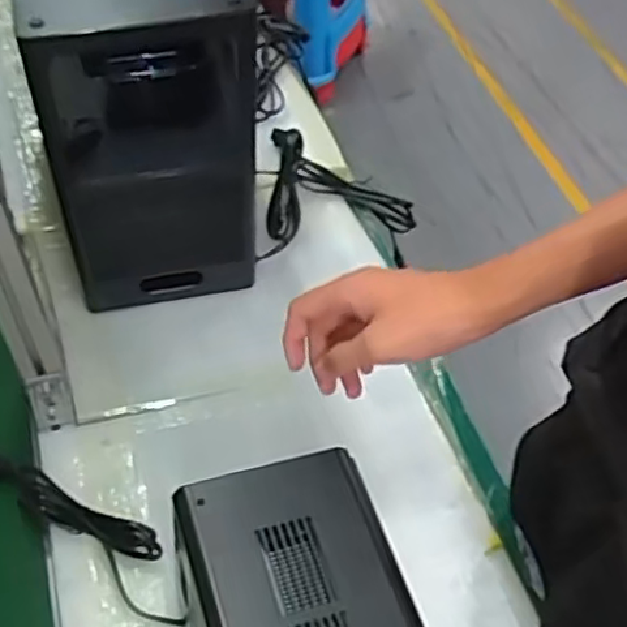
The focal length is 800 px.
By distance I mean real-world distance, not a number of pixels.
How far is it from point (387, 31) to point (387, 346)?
6.922 ft

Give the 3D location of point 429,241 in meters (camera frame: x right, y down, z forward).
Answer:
(0.301, -0.188, 2.125)

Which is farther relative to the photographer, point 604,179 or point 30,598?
point 604,179

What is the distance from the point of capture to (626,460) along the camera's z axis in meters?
0.46

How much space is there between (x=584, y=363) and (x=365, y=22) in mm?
1946

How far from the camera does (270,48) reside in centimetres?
119.7

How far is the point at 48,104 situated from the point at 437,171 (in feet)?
5.18

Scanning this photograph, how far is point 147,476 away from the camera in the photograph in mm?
775

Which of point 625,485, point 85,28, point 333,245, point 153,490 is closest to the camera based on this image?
point 625,485

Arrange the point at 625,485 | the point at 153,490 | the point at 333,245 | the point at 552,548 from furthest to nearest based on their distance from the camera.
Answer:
the point at 333,245, the point at 153,490, the point at 552,548, the point at 625,485

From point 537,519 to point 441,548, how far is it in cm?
23.2

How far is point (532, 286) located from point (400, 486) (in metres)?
0.36

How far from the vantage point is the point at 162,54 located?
659mm

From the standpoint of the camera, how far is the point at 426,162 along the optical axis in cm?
219.2

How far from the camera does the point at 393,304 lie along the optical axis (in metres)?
0.51

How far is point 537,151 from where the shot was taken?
236.5cm

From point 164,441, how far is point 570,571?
0.43 m

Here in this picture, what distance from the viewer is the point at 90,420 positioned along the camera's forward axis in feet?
2.62

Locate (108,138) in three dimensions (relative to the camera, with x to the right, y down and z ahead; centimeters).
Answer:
(-26.4, -22.5, 101.8)

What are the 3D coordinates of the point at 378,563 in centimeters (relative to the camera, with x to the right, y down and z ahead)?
(4.3, 16.5, 53.6)

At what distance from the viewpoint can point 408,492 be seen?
0.79 metres

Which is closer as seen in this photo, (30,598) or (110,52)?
(110,52)

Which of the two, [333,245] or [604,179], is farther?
[604,179]
